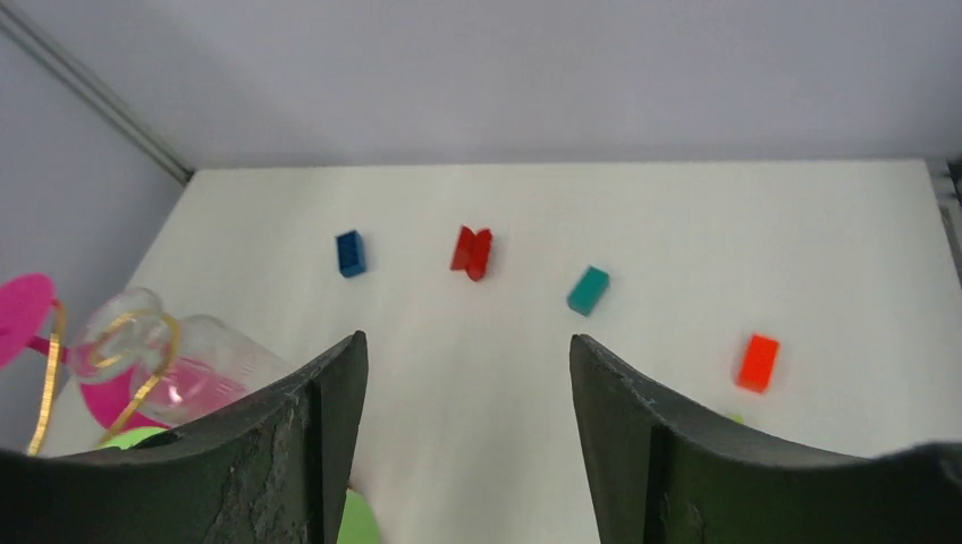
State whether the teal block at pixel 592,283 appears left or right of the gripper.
right
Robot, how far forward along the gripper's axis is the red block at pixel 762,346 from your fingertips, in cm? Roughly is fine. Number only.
17
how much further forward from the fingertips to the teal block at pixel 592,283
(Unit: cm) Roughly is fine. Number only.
27
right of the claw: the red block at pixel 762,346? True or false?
true
